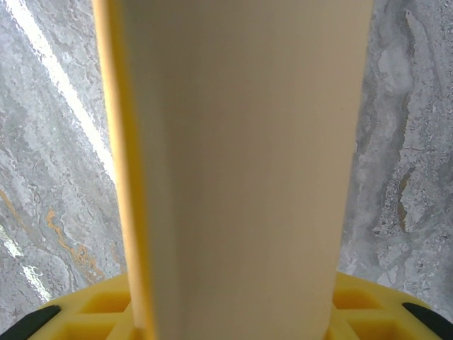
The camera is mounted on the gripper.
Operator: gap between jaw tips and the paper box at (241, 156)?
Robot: 6.1 cm.
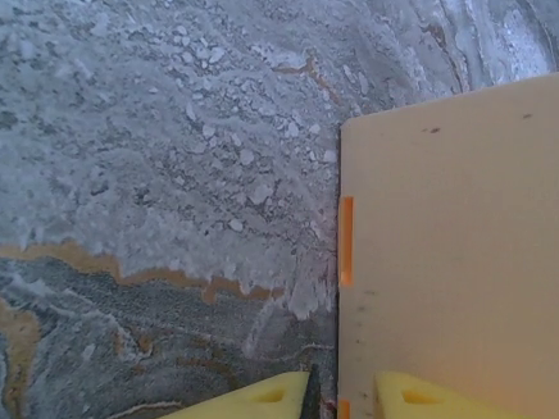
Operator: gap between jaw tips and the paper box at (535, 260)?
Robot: 4.3 cm.
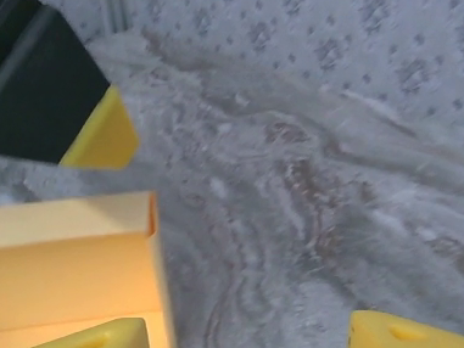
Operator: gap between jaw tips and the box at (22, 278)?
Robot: 23.3 cm.
